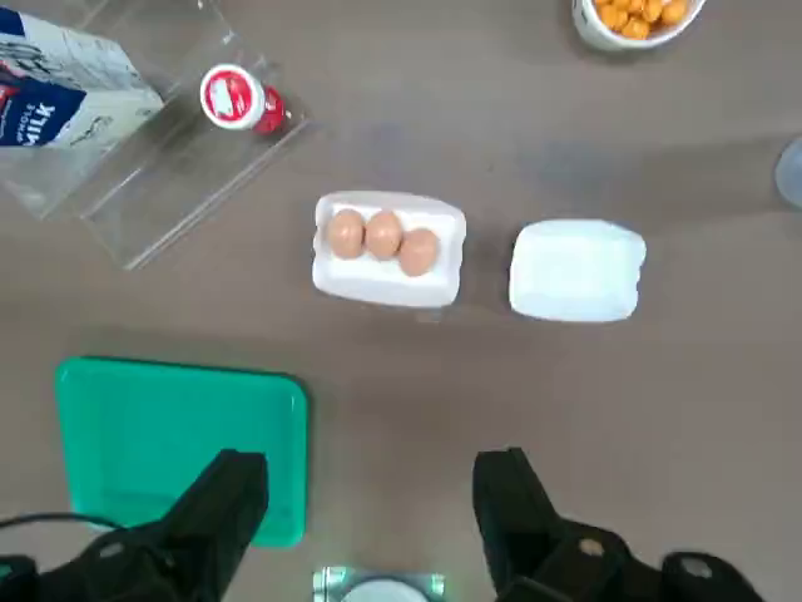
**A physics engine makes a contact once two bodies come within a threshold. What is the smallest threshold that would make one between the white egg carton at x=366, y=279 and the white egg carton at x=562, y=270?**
5.6 cm

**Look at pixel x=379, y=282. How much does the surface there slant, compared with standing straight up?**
82°

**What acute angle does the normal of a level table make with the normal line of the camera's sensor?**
16°

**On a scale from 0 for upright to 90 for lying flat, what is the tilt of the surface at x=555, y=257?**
87°

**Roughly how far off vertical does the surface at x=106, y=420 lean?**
89°

